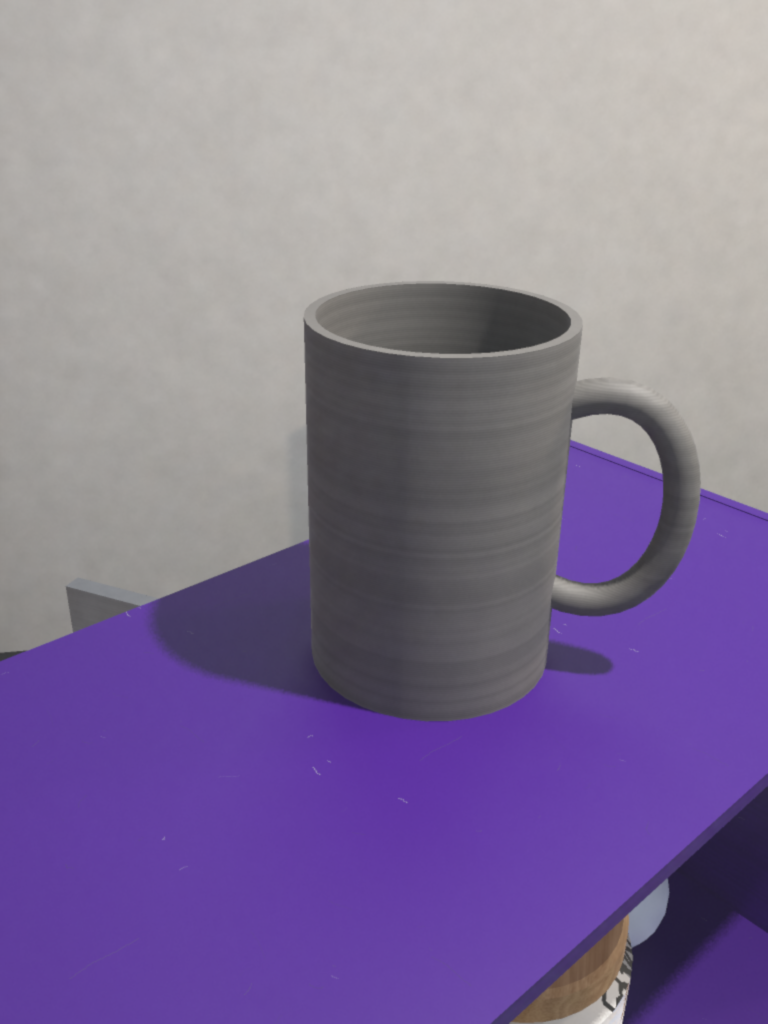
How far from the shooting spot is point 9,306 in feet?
7.158

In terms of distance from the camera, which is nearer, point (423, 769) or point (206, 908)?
point (206, 908)

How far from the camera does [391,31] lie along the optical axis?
2059 mm

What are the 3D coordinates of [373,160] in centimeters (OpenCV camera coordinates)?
(-2.3, -78.4, 217.0)

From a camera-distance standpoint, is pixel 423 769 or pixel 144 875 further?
pixel 423 769

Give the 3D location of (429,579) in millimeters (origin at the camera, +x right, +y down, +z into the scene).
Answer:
(12, 18, 256)

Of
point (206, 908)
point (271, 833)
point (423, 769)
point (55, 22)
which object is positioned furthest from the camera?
point (55, 22)

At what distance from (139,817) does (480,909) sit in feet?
0.286

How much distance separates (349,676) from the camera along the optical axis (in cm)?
28.2

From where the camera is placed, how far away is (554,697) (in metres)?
0.288

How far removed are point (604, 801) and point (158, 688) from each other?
0.132 metres

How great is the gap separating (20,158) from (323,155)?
0.641 metres

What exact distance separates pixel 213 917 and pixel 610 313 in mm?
2367

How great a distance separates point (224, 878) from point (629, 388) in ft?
0.518

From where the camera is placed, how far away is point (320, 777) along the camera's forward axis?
256mm

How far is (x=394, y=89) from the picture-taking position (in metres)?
2.111

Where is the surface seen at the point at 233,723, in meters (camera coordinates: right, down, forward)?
(-0.043, 0.060, 0.275)

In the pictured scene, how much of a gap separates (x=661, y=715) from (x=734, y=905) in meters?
0.242

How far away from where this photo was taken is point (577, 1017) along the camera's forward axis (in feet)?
1.043

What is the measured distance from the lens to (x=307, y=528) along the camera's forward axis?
2.561 metres

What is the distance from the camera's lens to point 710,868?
470 mm

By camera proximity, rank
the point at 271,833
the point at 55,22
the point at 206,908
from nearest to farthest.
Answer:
1. the point at 206,908
2. the point at 271,833
3. the point at 55,22
